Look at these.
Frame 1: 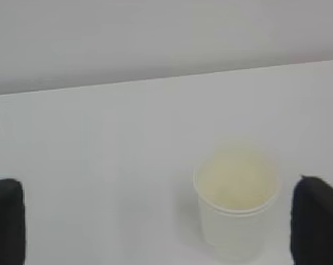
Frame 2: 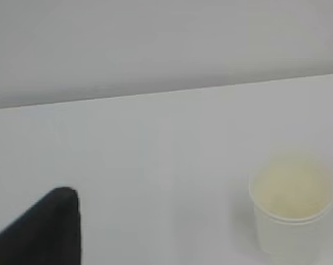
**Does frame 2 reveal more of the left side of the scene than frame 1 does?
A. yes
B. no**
A

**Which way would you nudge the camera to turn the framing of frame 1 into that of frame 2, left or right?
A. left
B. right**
A

